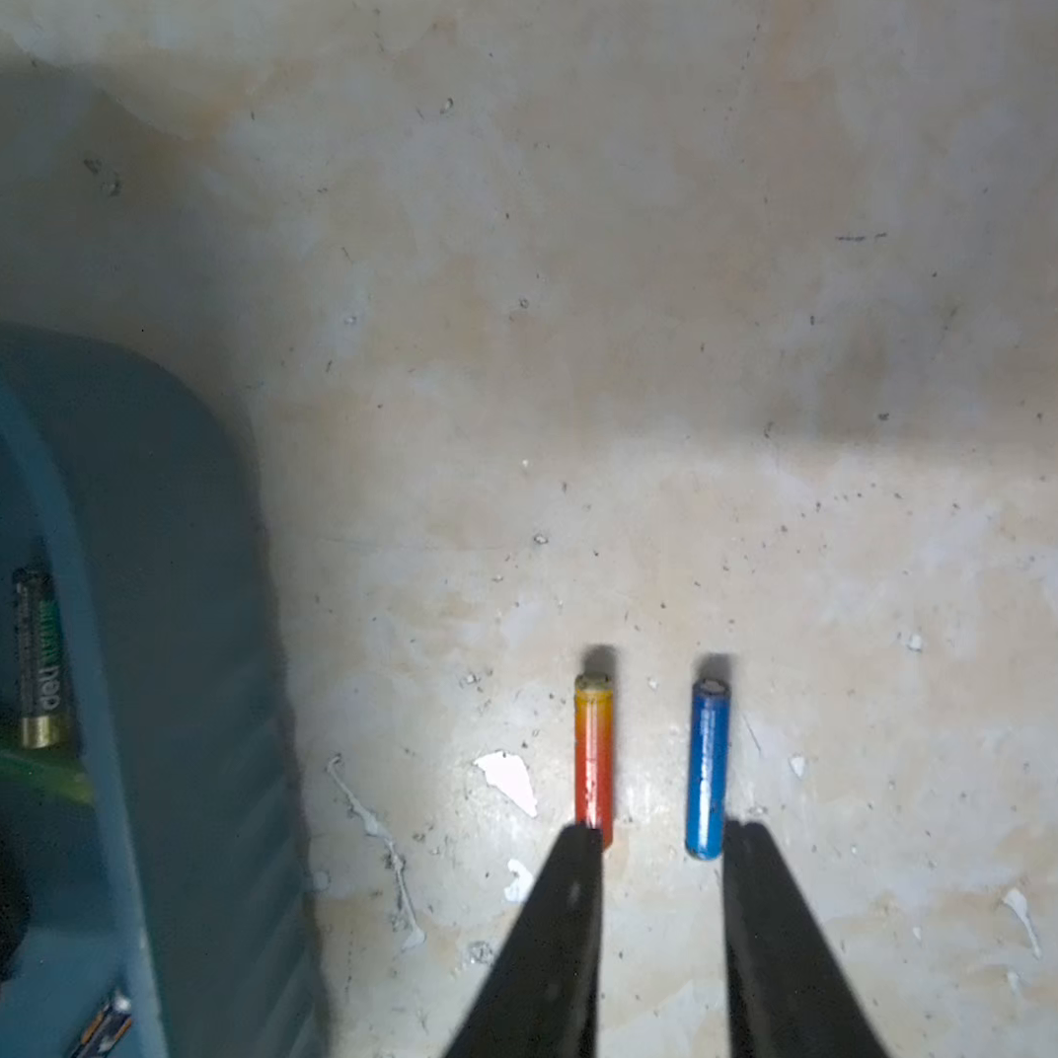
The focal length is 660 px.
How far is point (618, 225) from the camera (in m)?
0.16
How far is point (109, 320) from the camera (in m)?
0.17
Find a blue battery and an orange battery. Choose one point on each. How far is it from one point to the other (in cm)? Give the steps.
Blue battery: pixel (708, 692), depth ≈ 16.8 cm
Orange battery: pixel (589, 688), depth ≈ 16.7 cm
Gap in the image plane ≈ 3.0 cm
Depth gap = 16.8 − 16.7 = 0.1 cm
Distance = √(gap in the image plane² + depth gap²) = √(3.0² + 0.1²) = 3.0 cm
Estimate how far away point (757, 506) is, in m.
0.17
